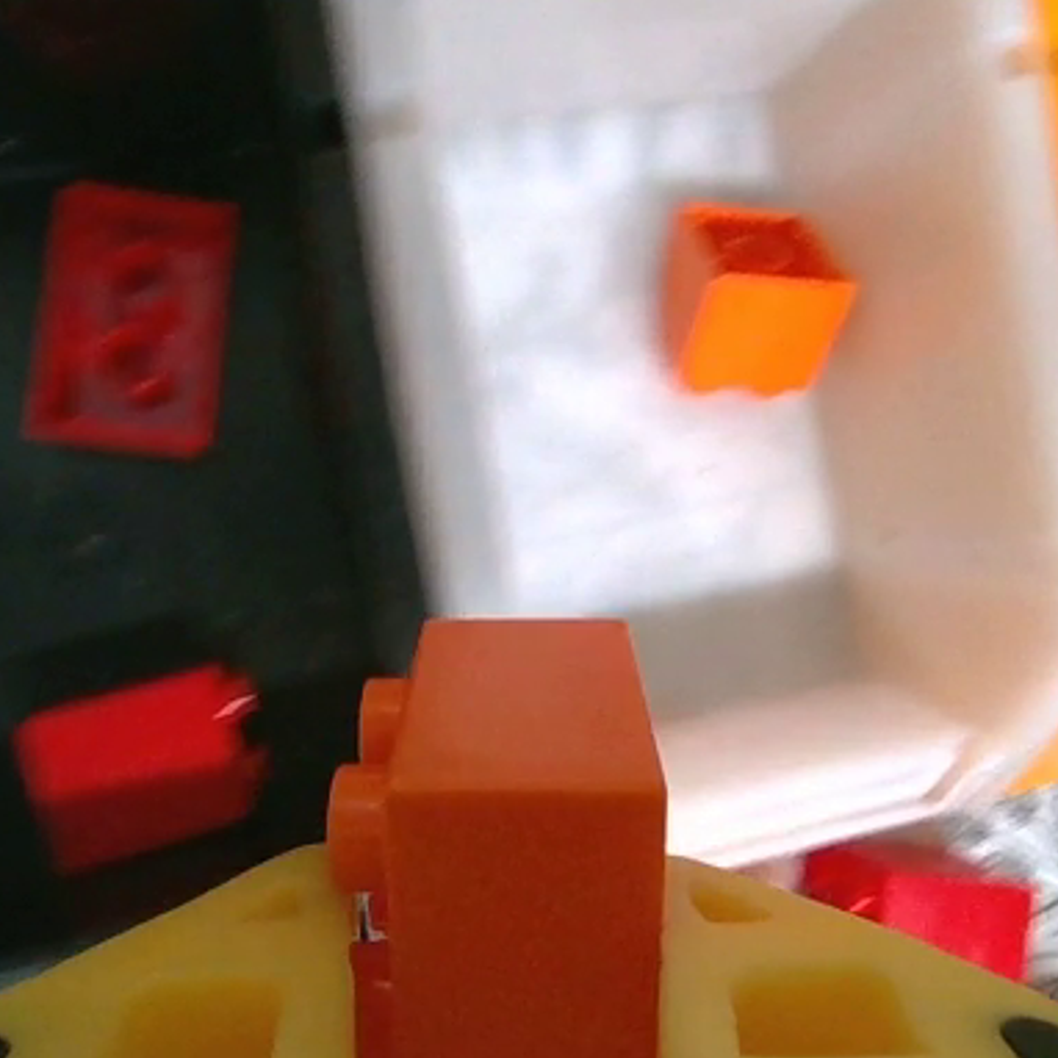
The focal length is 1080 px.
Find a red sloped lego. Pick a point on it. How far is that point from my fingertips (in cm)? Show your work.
Where the fingertips would meet: at (503, 908), depth ≈ 9.4 cm
Red sloped lego: at (131, 330), depth ≈ 21.0 cm
Ahead = object depth − fingertip depth = 21.0 − 9.4 = 11.6 cm
Right of the fingertips ≈ -7.0 cm
Down from the fingertips ≈ -7.0 cm
Straight-line distance = √(ahead² + right² + down²) = √(11.6² + (-7.0)² + (-7.0)²) = 15.2 cm
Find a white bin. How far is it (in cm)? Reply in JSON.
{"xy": [865, 580], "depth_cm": 25.3}
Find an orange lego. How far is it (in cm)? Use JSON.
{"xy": [494, 832], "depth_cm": 6.8}
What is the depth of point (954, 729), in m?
0.22
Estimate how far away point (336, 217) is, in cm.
16.3
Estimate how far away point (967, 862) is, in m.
0.26
